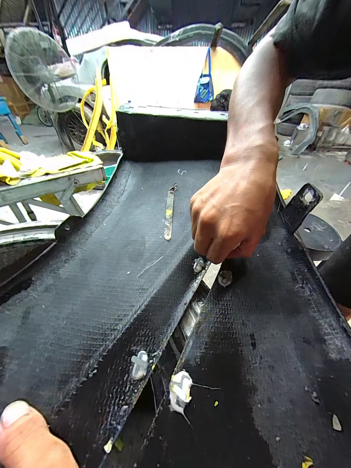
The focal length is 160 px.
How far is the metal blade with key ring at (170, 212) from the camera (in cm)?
27.5
